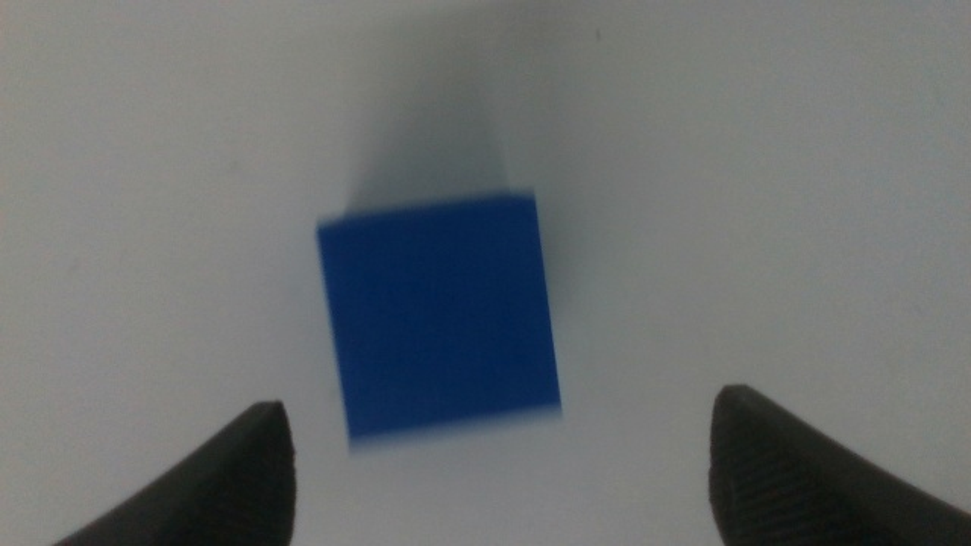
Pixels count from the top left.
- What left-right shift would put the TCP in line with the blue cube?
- 1.6 cm to the left
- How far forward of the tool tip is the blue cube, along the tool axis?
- approx. 5.4 cm
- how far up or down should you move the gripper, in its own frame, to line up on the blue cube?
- 1.4 cm up
